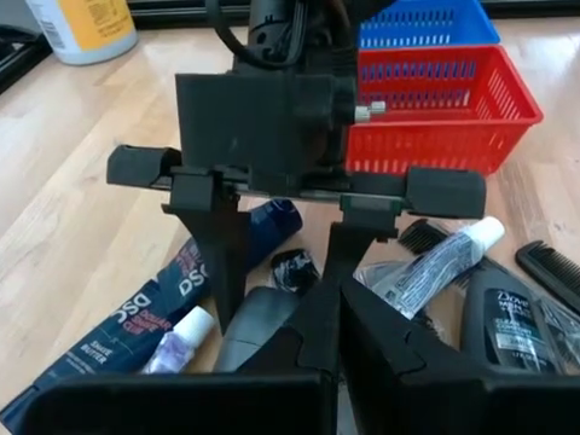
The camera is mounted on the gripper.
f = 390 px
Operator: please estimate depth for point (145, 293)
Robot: 24.2 centimetres
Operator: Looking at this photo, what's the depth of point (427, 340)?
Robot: 6.9 centimetres
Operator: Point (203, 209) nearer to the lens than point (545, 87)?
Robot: yes
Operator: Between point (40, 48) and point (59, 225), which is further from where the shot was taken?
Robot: point (40, 48)
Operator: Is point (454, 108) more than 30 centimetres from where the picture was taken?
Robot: yes
